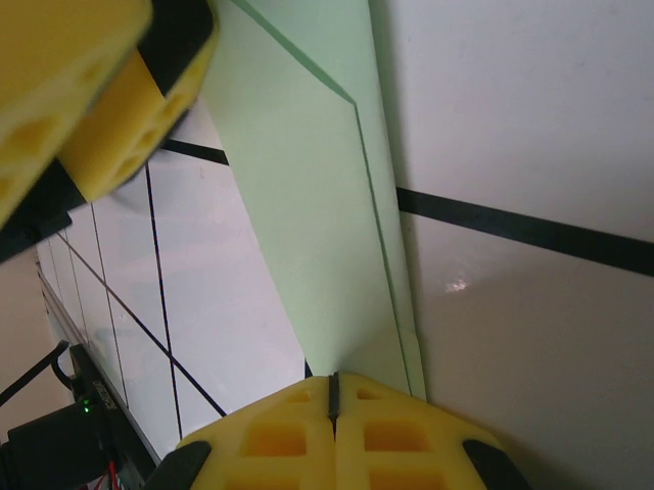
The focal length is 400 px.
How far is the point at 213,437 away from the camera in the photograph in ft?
0.21

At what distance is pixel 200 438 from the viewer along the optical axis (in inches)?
2.56

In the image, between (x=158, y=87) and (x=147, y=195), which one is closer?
(x=158, y=87)

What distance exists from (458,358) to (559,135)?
0.04m

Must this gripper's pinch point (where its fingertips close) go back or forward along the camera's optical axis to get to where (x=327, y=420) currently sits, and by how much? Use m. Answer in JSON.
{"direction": "back", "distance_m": 0.024}

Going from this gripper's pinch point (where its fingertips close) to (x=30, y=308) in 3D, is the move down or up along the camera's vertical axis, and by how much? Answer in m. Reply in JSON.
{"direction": "down", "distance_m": 0.046}

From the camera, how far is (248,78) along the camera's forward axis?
0.09 metres

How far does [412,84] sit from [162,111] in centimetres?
6.6

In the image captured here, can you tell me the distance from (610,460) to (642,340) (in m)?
0.02

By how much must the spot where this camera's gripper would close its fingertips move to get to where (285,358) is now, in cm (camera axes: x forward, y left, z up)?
(2.0, 1.4, 0.4)

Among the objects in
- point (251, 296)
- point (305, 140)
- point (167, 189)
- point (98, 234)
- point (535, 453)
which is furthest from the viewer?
point (98, 234)

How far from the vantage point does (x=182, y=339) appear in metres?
0.17

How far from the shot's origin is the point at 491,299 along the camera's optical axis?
6.4 centimetres

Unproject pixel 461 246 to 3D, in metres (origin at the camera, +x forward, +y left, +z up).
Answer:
(0.065, -0.022, 0.000)

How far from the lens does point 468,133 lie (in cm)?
6.0

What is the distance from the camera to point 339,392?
80 millimetres

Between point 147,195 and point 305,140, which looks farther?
point 147,195

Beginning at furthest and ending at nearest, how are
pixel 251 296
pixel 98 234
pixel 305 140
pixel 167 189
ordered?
1. pixel 98 234
2. pixel 167 189
3. pixel 251 296
4. pixel 305 140

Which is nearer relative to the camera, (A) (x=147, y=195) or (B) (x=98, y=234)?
(A) (x=147, y=195)

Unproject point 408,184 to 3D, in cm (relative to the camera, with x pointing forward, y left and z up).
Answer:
(7.0, -1.4, 1.1)

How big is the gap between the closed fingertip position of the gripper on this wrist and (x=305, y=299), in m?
0.02

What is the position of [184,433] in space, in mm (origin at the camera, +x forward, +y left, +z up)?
(203, 72, -93)

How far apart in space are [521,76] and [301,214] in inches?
2.03

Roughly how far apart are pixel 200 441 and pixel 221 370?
89 millimetres

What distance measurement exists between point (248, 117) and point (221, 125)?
0.041 ft

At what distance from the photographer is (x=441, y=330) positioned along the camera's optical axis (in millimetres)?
72

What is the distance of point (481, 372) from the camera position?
68 mm
